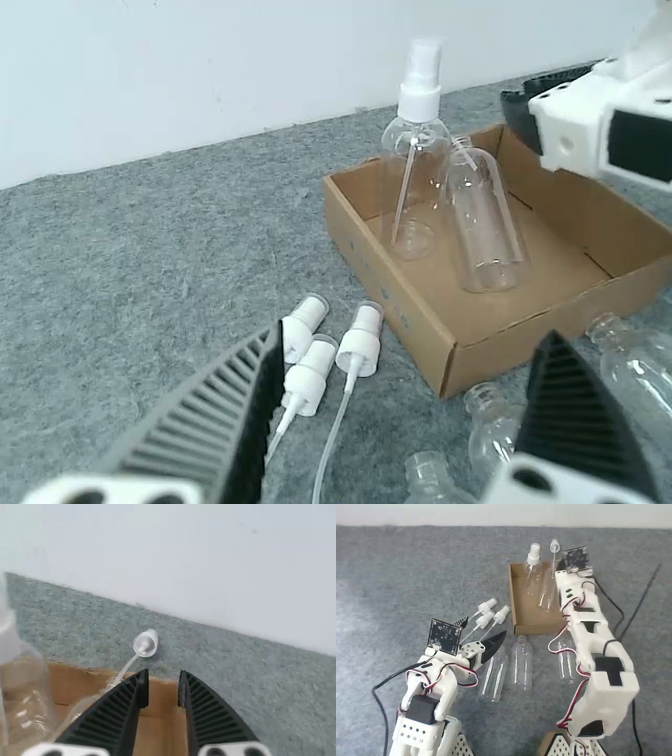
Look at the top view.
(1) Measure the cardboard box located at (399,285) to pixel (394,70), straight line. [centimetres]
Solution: 39.3 centimeters
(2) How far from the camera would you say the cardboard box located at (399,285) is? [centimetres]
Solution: 27.7 centimeters
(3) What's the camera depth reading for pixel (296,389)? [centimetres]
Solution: 26.7 centimeters
